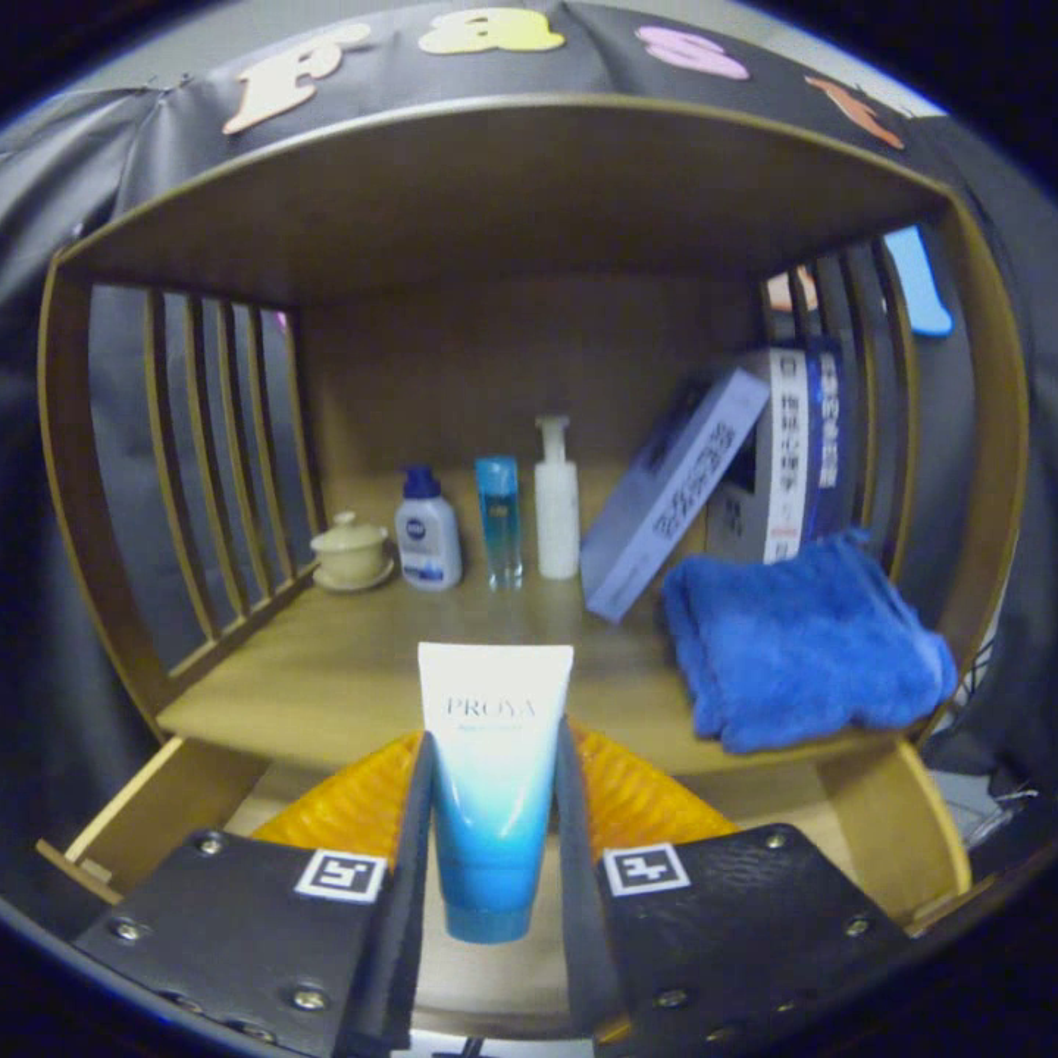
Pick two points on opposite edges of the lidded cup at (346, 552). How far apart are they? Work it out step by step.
Real size ≈ 7.9 cm
Edge pixels: (315, 554), (390, 550)
Size in the image = √((390 - 315)² + (554 - 550)²) = 75 px
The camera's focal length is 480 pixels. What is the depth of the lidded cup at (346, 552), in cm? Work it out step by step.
Distance from the camera = focal length · real size / size in the image = 480 · 7.9 / 75 = 50.6 cm
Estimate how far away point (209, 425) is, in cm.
34.8
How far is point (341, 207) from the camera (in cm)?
22.2
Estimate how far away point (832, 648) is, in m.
0.22
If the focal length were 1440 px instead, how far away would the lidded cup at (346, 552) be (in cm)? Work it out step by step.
Distance from the camera = focal length · real size / size in the image = 1440 · 7.9 / 75 = 151.7 cm
